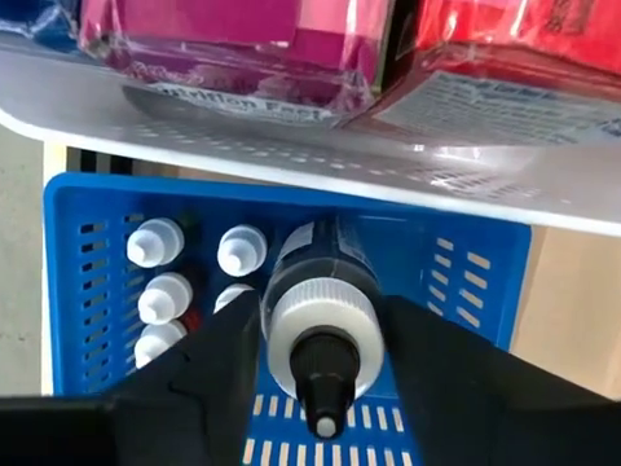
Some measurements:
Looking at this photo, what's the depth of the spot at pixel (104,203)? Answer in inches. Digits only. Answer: 5.7
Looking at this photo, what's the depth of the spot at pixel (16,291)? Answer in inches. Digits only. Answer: 42.2
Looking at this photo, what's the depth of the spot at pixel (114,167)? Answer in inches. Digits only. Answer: 6.8
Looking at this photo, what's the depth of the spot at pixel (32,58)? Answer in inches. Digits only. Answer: 4.1
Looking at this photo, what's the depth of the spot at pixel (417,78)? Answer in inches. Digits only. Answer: 2.5
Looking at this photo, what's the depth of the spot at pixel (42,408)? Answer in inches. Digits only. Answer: 1.3
